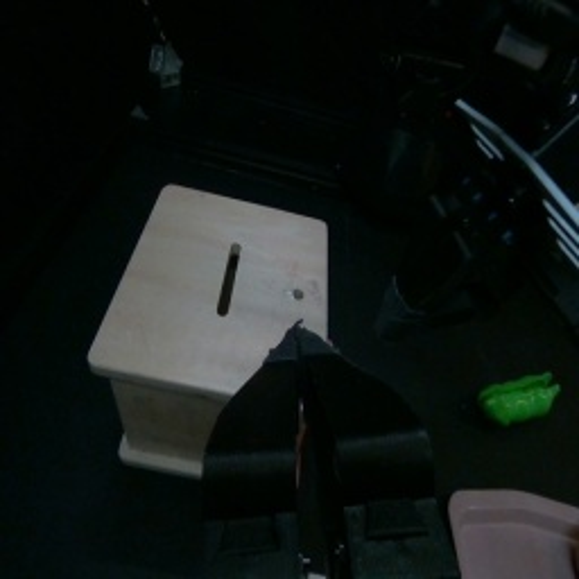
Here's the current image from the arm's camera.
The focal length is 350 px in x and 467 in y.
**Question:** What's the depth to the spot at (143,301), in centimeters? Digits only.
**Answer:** 24.3

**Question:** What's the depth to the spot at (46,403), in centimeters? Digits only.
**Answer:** 30.6

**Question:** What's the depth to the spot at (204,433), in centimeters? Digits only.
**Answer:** 25.8

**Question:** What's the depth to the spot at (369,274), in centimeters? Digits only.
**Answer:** 47.2

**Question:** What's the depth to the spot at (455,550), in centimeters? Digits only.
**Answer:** 6.6

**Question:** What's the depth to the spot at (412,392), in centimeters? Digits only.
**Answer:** 37.8

